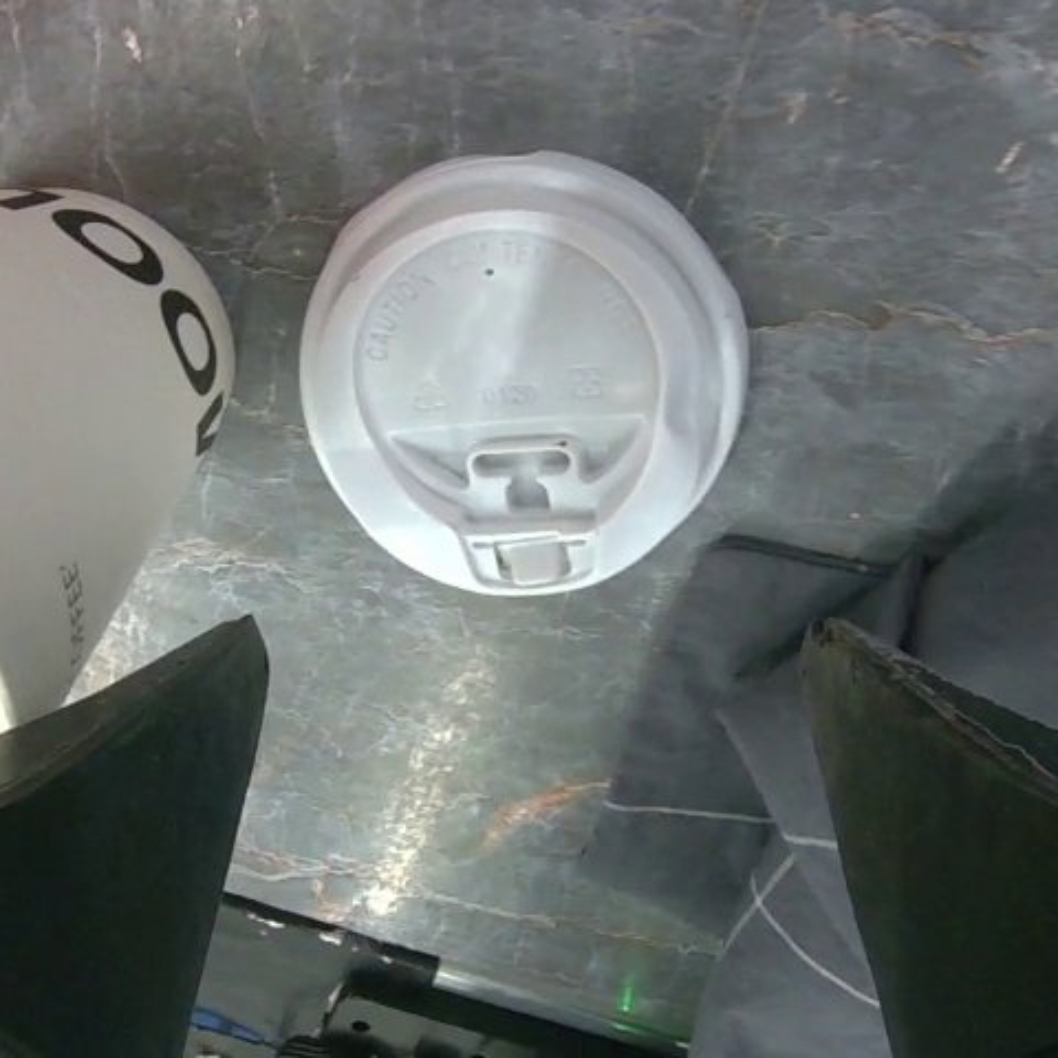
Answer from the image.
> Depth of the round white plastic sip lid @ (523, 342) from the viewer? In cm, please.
It's 17.7 cm away.
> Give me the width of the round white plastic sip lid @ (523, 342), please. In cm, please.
Roughly 8.6 cm.
